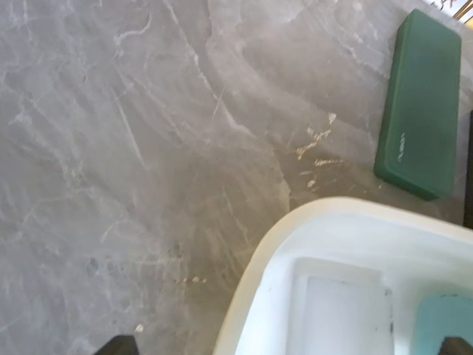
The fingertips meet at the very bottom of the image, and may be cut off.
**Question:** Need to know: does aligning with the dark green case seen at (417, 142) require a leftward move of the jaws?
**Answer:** no

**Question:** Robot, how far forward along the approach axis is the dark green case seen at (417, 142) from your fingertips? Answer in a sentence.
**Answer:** The axial distance from the jaws to the dark green case seen at (417, 142) is 21.2 cm.

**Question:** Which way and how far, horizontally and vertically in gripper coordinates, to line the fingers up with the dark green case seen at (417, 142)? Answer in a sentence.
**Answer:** The sideways and vertical offset from the gripper's axis to the dark green case seen at (417, 142) is 12.4 cm to the right and 2.0 cm down.

